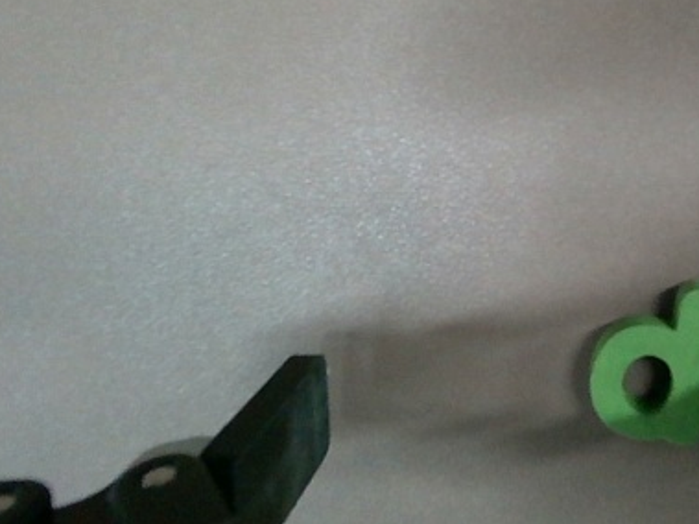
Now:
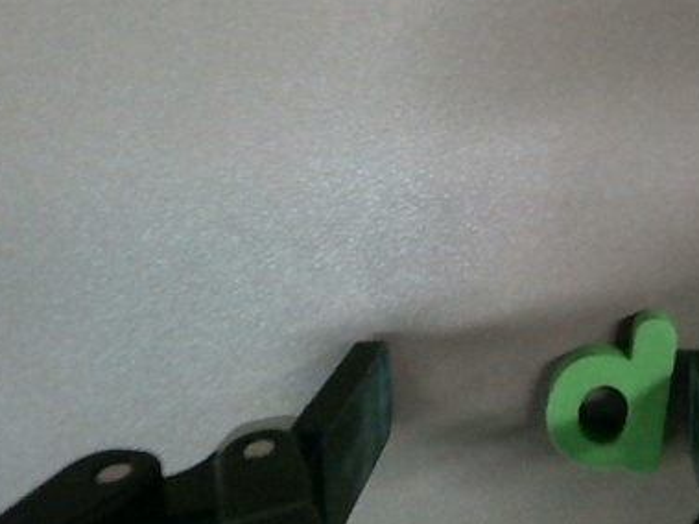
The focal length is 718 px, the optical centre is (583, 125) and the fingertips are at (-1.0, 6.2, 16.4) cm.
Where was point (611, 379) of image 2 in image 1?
[655, 349]
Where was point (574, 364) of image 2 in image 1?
[617, 334]
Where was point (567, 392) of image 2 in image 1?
[610, 362]
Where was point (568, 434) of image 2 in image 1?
[611, 403]
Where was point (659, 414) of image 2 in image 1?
out of view
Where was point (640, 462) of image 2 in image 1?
[683, 432]
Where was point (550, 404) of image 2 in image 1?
[593, 374]
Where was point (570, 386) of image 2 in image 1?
[614, 356]
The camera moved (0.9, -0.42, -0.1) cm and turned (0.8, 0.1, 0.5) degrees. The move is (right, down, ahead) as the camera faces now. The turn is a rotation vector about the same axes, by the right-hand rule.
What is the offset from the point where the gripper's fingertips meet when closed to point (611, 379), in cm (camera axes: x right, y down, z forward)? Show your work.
Same point in image 1: (655, 349)
Lens distortion: small
Without the rotation = (655, 349) rotated by (-0.8, -0.1, -0.5) degrees = (656, 359)
Parallax in x = 656 - 611 = 45 px
Pixels from centre = 656 - 583 = 73 px
Depth = (focal length * move right - pixels from centre * move ahead) / parallax = (718 * 0.9 - 73 * (-0.1)) / 45 = (646.2 - (-7.3)) / 45 = 653.5 / 45 = 14.5 cm
Right of the camera = (x - centre x) * depth / focal length = (611 - 583) * 14.5 / 718 = 0.6 cm
Down from the camera = (y - centre y) * depth / focal length = (379 - 125) * 14.5 / 718 = 5.1 cm
Offset = (right, down, depth) - fingertips = (0.6, 5.1, 14.5) - (-1.0, 6.2, 16.4) = (1.6, -1.1, -1.9) cm
Would closing now pinch that exact spot? maybe
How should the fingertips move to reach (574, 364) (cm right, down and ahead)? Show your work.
Same point in image 1: (617, 334)
Lens distortion: small
Without the rotation = (617, 334) rotated by (-0.8, -0.1, -0.5) degrees = (618, 345)
Parallax in x = 618 - 574 = 44 px
Pixels from centre = 618 - 583 = 35 px
Depth = (focal length * move right - pixels from centre * move ahead) / parallax = (718 * 0.9 - 35 * (-0.1)) / 44 = (646.2 - (-3.5)) / 44 = 649.7 / 44 = 14.8 cm
Right of the camera = (x - centre x) * depth / focal length = (574 - 583) * 14.8 / 718 = -0.2 cm
Down from the camera = (y - centre y) * depth / focal length = (364 - 125) * 14.8 / 718 = 4.9 cm
Offset = (right, down, depth) - fingertips = (-0.2, 4.9, 14.8) - (-1.0, 6.2, 16.4) = (0.8, -1.3, -1.6) cm
Would closing now pinch that exact spot? maybe
